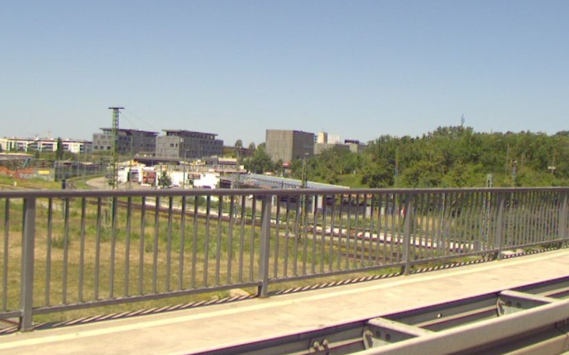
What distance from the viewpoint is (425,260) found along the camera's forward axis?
27.8ft

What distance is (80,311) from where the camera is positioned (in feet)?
130

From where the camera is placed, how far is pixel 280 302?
1800 inches

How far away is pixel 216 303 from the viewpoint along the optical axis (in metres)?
44.3

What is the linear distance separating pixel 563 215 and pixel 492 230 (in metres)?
2.54

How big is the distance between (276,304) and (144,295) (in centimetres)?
875

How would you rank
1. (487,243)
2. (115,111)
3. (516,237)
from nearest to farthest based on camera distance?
(487,243)
(516,237)
(115,111)

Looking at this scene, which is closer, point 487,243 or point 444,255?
point 444,255

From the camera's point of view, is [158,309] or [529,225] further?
[158,309]

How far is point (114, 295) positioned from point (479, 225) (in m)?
38.7

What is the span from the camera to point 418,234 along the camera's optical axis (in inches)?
329

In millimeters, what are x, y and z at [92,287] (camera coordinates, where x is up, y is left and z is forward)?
(-7357, 13390, 47184)

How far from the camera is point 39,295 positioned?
141 feet

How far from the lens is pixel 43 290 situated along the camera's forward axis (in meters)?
44.3

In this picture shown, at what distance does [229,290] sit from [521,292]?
126 ft

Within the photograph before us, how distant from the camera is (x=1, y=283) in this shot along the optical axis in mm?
46043

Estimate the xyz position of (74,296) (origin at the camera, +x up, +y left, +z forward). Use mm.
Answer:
(-7322, 13390, 43306)

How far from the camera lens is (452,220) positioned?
8939 millimetres

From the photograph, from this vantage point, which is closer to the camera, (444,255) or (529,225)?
(444,255)

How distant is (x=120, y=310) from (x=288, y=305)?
11.2 metres

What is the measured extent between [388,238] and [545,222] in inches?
170

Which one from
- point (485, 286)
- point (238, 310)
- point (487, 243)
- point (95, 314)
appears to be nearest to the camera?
point (485, 286)

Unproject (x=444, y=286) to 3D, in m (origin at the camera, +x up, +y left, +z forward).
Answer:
(-1.11, -1.69, 7.47)
